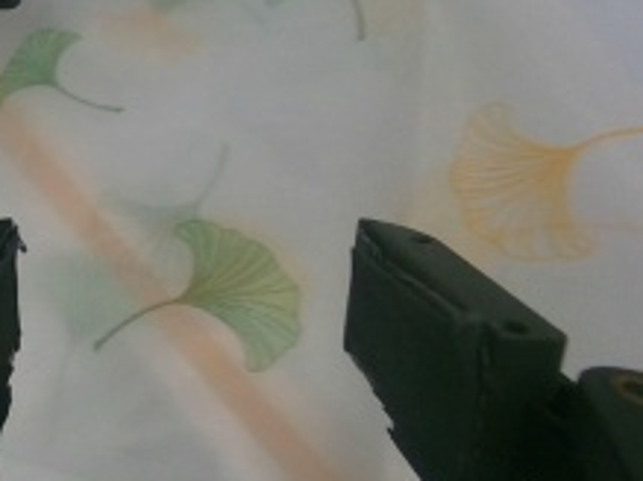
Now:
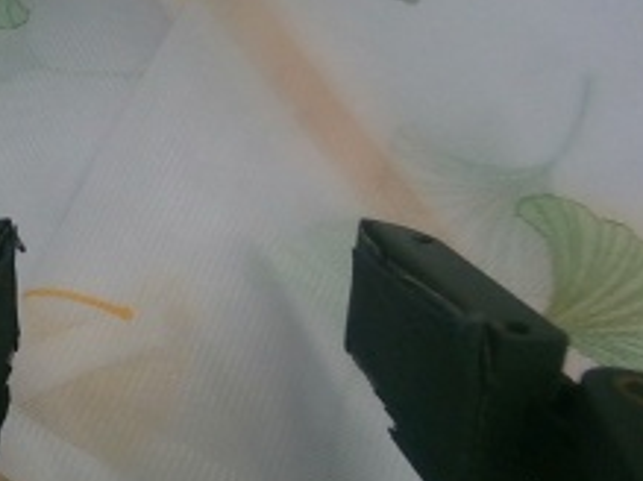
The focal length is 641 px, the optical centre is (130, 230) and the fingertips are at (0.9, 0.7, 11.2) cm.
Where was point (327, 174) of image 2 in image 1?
[59, 225]
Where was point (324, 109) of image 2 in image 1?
[58, 186]
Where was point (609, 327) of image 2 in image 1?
[223, 292]
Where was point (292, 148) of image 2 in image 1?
[37, 212]
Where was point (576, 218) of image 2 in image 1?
[210, 231]
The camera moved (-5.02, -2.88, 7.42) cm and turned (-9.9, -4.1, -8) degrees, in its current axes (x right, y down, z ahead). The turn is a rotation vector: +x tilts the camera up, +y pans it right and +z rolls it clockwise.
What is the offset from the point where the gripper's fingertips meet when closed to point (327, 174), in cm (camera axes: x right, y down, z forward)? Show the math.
Match in image 1: (59, 225)
Lens distortion: small
Without the rotation = (59, 225) rotated by (9.9, 4.1, 8) degrees = (113, 107)
Parallax in x = 113 − 327 = -214 px
Pixels from centre = 113 − 130 = -17 px
Depth = (focal length × move right − pixels from centre × move ahead) ÷ parallax = (641 × (-5.02) − (-17) × 7.42) ÷ (-214) = (-3217.82 − (-126.14)) ÷ (-214) = -3091.68 ÷ (-214) = 14.4 cm
Right of the camera = (x − centre x) × depth ÷ focal length = (327 − 130) × 14.4 ÷ 641 = 4.4 cm
Down from the camera = (y − centre y) × depth ÷ focal length = (174 − 230) × 14.4 ÷ 641 = -1.3 cm
Offset = (right, down, depth) − fingertips = (4.4, -1.3, 14.4) − (0.9, 0.7, 11.2) = (3.5, -2.0, 3.2) cm
Between the fingers? no
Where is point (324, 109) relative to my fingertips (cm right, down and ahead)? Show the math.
Match in image 1: (58, 186)
Lens distortion: small
Without the rotation = (58, 186) rotated by (9.9, 4.1, 8) degrees = (118, 66)
Parallax in x = 118 − 324 = -206 px
Pixels from centre = 118 − 130 = -12 px
Depth = (focal length × move right − pixels from centre × move ahead) ÷ parallax = (641 × (-5.02) − (-12) × 7.42) ÷ (-206) = (-3217.82 − (-89.04)) ÷ (-206) = -3128.78 ÷ (-206) = 15.2 cm
Right of the camera = (x − centre x) × depth ÷ focal length = (324 − 130) × 15.2 ÷ 641 = 4.6 cm
Down from the camera = (y − centre y) × depth ÷ focal length = (109 − 230) × 15.2 ÷ 641 = -2.9 cm
Offset = (right, down, depth) − fingertips = (4.6, -2.9, 15.2) − (0.9, 0.7, 11.2) = (3.7, -3.6, 4.0) cm
Between the fingers? no
